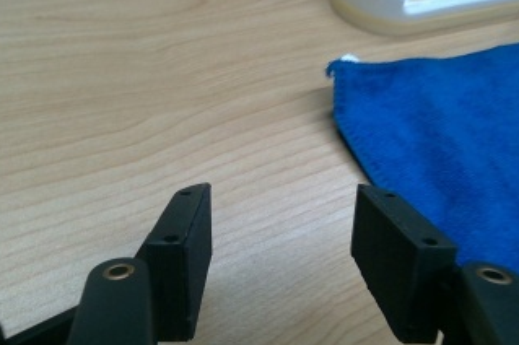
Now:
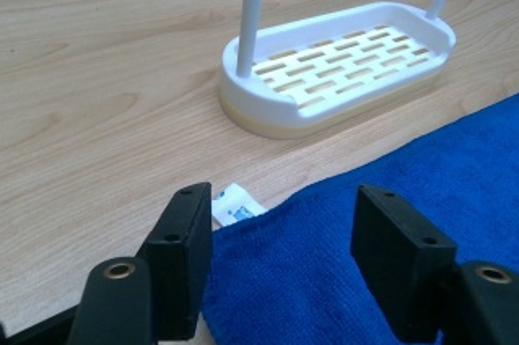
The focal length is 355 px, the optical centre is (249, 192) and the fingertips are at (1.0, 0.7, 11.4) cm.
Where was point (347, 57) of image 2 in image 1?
out of view
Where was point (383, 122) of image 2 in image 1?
[471, 35]
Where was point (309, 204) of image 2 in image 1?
[412, 70]
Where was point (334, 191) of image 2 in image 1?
[431, 67]
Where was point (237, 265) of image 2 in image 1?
[357, 95]
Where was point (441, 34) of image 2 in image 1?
out of view
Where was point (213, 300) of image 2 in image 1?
[341, 111]
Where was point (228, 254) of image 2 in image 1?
[352, 85]
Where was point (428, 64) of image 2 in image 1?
out of view
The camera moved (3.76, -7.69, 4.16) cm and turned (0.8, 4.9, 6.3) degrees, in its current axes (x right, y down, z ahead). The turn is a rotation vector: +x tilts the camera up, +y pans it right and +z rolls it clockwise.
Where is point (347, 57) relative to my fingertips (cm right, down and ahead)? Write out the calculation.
Match in image 1: out of view, so can't triangulate
Depth: about 22.5 cm
Right of the camera = (x - centre x) * depth / focal length = (347 - 249) * 22.5 / 355 = 6.2 cm
Down from the camera = (y - centre y) * depth / focal length = (57 - 192) * 22.5 / 355 = -8.6 cm
Offset = (right, down, depth) - fingertips = (6.2, -8.6, 22.5) - (1.0, 0.7, 11.4) = (5.2, -9.3, 11.1) cm
Would closing now pinch that exact spot? no
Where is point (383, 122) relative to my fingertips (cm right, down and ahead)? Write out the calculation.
Match in image 1: (471, 35)
Lens distortion: small
Without the rotation = (471, 35) rotated by (-0.8, -4.9, -6.3) degrees = (413, 27)
Parallax in y = 27 - 122 = -95 px
Pixels from centre = 27 - 192 = -165 px
Depth = (focal length * move down - pixels from centre * move ahead) / parallax = (355 * (-7.69) - (-165) * 4.16) / (-95) = (-2729.95 - (-686.4)) / (-95) = -2043.55 / (-95) = 21.5 cm
Right of the camera = (x - centre x) * depth / focal length = (383 - 249) * 21.5 / 355 = 8.1 cm
Down from the camera = (y - centre y) * depth / focal length = (122 - 192) * 21.5 / 355 = -4.2 cm
Offset = (right, down, depth) - fingertips = (8.1, -4.2, 21.5) - (1.0, 0.7, 11.4) = (7.1, -4.9, 10.1) cm
Would closing now pinch that exact spot? no
